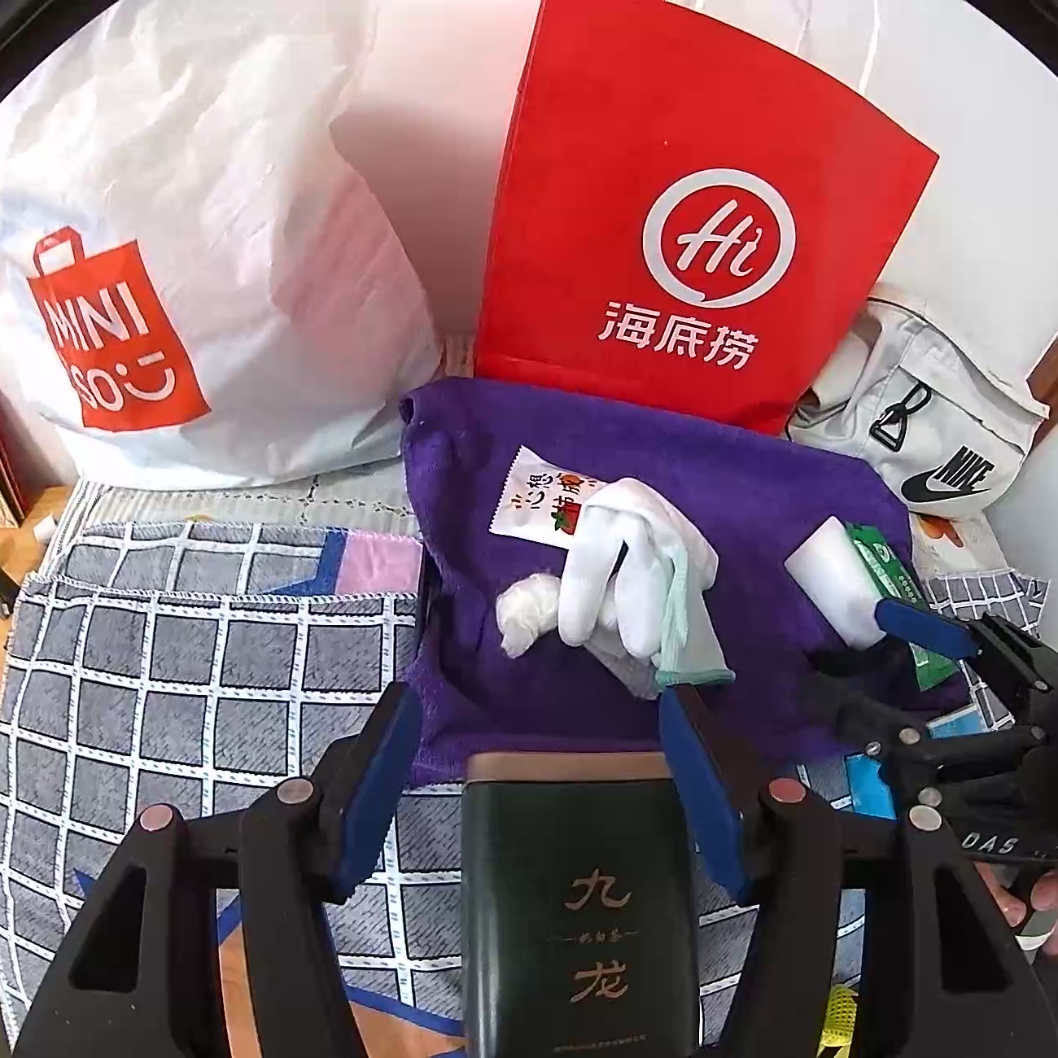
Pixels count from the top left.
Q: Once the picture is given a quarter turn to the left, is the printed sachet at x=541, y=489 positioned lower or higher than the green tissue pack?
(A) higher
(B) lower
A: B
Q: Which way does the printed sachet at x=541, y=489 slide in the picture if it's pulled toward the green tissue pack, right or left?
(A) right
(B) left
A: A
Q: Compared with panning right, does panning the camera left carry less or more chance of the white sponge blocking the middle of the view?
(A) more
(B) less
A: B
